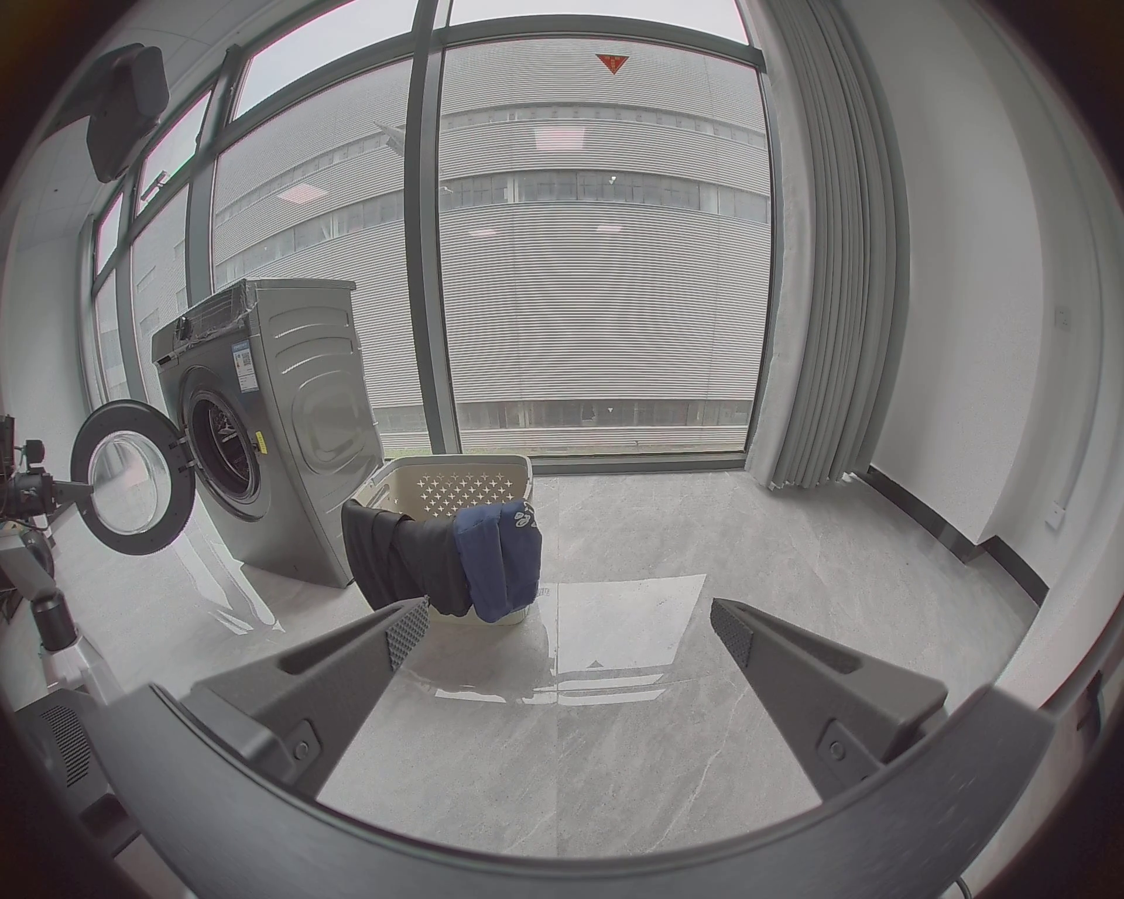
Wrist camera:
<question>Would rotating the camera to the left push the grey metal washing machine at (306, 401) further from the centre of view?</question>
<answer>no</answer>
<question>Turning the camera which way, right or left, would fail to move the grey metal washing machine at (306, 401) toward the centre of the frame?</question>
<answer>right</answer>
